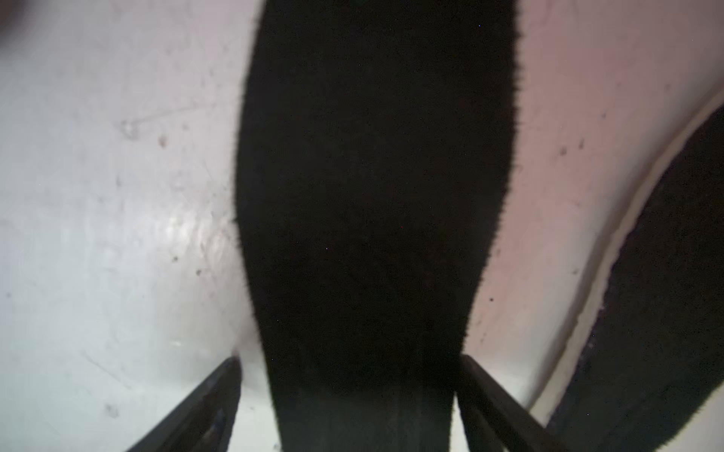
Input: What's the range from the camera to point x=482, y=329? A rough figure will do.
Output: 10 centimeters.
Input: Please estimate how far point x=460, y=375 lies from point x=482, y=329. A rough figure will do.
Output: 2 centimeters.
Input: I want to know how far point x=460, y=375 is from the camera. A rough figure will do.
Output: 9 centimeters.
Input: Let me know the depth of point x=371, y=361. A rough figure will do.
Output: 10 centimeters.
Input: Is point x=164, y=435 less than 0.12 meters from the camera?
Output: Yes.
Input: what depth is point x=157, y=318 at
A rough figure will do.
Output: 9 centimeters.
